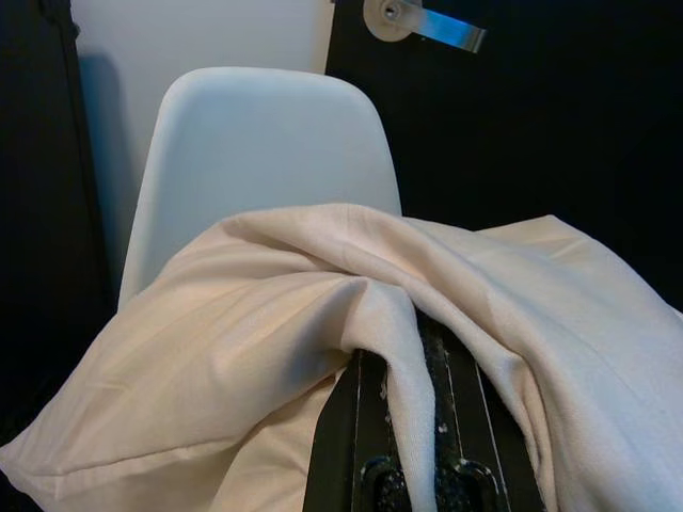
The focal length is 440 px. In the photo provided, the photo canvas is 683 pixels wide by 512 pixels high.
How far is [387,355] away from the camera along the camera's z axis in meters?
0.071

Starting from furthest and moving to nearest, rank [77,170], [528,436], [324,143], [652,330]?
[77,170]
[324,143]
[652,330]
[528,436]

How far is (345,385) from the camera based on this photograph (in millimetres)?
76

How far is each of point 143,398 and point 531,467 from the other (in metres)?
0.092

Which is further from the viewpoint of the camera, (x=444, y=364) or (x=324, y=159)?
(x=324, y=159)

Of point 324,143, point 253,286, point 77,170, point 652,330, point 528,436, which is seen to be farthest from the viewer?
point 77,170

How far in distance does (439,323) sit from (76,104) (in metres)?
0.721

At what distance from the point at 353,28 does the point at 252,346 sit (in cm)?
51.2

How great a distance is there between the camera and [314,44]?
0.606 metres

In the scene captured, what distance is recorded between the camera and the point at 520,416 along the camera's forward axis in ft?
0.222

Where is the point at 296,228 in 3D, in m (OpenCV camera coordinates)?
(-0.014, -0.007, 0.125)

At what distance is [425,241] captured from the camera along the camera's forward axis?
0.329 ft

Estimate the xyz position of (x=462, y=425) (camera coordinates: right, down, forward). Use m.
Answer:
(0.018, 0.026, 0.066)

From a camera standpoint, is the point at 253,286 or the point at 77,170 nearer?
the point at 253,286

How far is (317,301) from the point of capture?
0.279ft

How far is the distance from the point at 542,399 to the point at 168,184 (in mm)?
415

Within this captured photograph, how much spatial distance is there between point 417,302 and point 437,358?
0.52 inches

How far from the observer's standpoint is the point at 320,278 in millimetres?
106

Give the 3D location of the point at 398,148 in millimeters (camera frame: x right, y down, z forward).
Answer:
(72, -140, 570)

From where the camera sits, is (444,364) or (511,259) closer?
(444,364)

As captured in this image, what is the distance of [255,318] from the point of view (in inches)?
3.76

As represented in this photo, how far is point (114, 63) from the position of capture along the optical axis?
2.137 ft

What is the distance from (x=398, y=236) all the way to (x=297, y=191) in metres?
0.418
